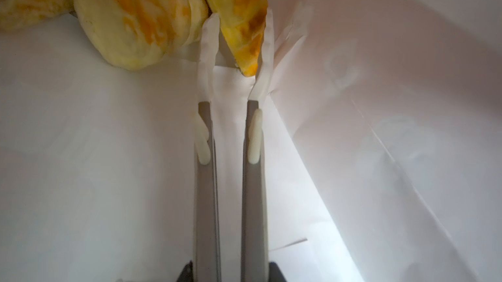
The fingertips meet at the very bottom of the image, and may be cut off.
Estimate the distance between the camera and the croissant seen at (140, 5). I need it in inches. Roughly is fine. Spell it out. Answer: five inches
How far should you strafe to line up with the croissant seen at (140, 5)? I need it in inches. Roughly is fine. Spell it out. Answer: left: two inches
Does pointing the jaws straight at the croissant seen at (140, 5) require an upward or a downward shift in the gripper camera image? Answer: up
